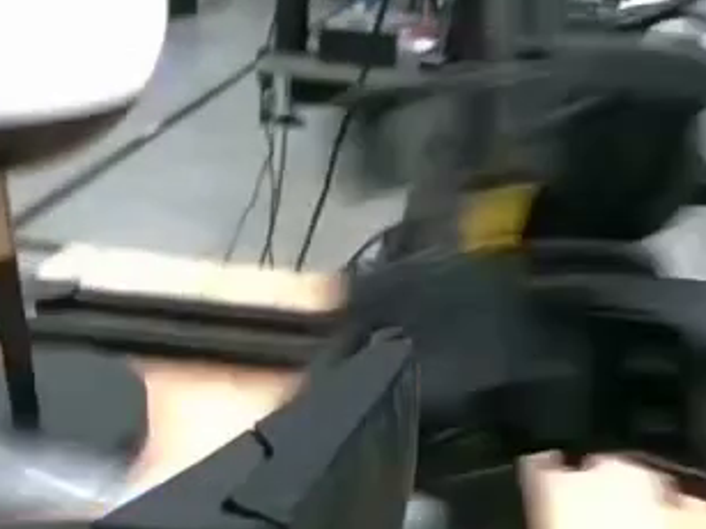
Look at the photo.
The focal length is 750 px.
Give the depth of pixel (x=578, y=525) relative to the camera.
approximately 0.506 m
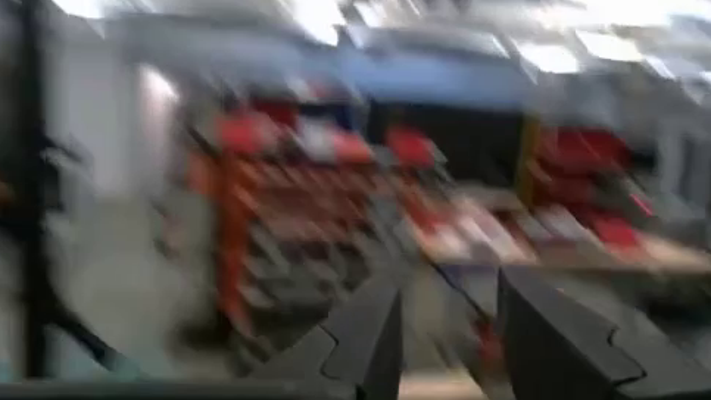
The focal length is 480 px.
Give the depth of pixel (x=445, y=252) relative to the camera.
approximately 2.335 m
